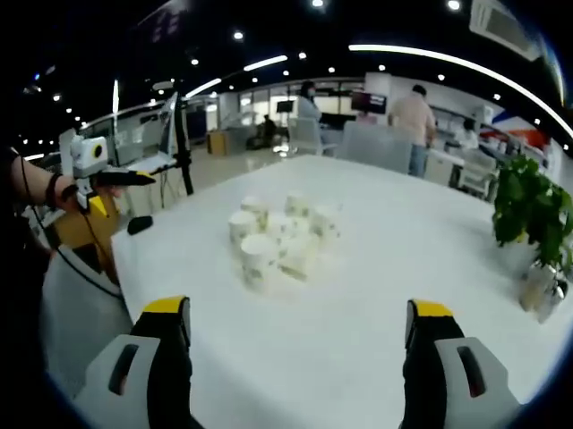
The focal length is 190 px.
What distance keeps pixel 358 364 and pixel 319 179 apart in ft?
2.275

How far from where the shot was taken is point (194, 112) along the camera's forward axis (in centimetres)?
465.0

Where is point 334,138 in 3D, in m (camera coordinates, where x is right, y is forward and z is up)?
(0.901, 4.185, 1.902)

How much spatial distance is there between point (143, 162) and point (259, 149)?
4.991 metres

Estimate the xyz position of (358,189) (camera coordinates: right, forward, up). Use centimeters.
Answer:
(23.7, 69.4, 11.0)

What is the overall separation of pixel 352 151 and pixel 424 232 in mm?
789

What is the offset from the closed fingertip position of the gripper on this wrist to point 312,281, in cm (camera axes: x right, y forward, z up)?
(1.5, 18.7, -5.3)

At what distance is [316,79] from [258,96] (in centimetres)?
196.9

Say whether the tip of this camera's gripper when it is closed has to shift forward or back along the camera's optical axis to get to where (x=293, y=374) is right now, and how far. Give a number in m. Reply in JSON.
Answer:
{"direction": "forward", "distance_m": 0.045}

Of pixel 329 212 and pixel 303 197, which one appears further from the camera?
pixel 303 197

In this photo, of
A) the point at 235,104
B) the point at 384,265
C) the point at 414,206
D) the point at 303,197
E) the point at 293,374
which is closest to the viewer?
the point at 293,374

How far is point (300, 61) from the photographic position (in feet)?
12.575

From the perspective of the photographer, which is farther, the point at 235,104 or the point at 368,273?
the point at 235,104

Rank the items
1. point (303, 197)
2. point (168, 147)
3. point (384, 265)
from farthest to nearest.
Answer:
1. point (168, 147)
2. point (303, 197)
3. point (384, 265)

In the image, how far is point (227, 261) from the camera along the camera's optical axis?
1.158 ft

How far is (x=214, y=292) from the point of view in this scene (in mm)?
283

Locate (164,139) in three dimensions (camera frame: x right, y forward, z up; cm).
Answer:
(-50.4, 55.2, 29.9)

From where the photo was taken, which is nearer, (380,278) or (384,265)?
(380,278)

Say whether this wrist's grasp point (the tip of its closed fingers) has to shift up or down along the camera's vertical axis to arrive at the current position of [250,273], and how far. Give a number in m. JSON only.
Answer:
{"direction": "down", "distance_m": 0.028}

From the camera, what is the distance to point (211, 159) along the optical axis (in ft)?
15.083

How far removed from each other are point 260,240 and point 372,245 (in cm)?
25.1

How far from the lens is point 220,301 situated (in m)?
0.268

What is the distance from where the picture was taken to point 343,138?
3.584 feet

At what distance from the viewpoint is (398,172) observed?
94.6 centimetres

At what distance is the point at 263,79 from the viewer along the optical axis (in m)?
4.897

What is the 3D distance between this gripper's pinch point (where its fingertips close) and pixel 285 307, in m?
0.164

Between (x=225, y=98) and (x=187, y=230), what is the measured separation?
6323 mm
